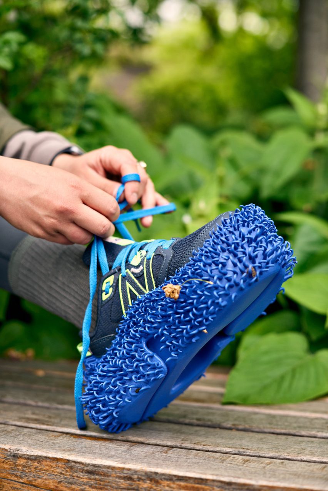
Q: Camera distance of the spot at pixel (21, 243)?
A: ~34.2 inches
Q: Estimate the distance between the camera and the navy blue shoe upper at pixel (137, 278).
A: ~30.7 inches
Q: What distance is the looped plastic sole at pixel (188, 322) from the camera at?
A: ~27.8 inches
Q: In this picture, how far from the camera is the gray knit sock at pixel (52, 278)?
A: ~33.3 inches
Q: The looped plastic sole at pixel (188, 322) and the gray knit sock at pixel (52, 278): distance?
A: ~8.3 inches
Q: Work out how far the spot at pixel (153, 362) is from the camera's viewpoint.
A: ~28.8 inches
Q: distance camera the spot at pixel (86, 205)
A: ~30.2 inches
Q: please estimate depth for the spot at pixel (265, 241)
A: ~27.6 inches
